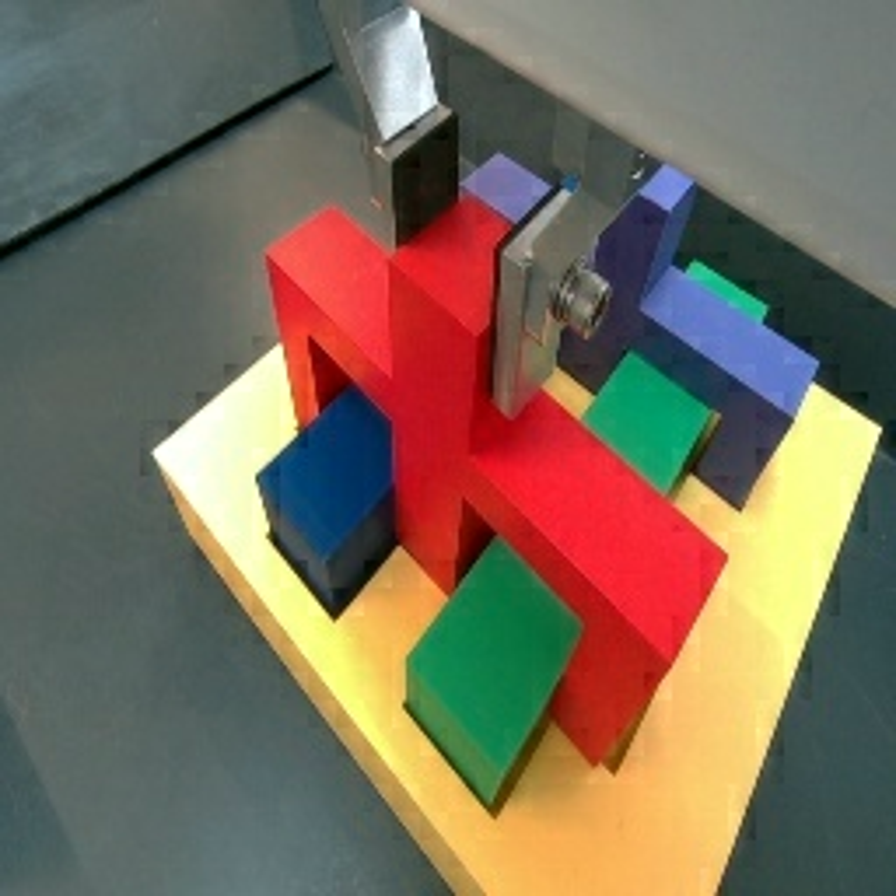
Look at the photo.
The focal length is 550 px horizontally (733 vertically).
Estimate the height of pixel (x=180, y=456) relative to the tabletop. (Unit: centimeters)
About 5.4 cm.
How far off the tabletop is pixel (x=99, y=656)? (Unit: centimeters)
About 0.0 cm.
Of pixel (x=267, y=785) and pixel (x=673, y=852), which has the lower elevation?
Pixel (x=267, y=785).
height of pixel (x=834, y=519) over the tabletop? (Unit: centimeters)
About 5.5 cm.
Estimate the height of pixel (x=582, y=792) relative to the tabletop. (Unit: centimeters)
About 5.4 cm.
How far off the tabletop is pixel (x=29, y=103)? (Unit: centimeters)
About 4.3 cm.
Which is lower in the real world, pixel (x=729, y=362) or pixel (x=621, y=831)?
Pixel (x=621, y=831).
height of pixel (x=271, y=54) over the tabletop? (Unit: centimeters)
About 2.2 cm.
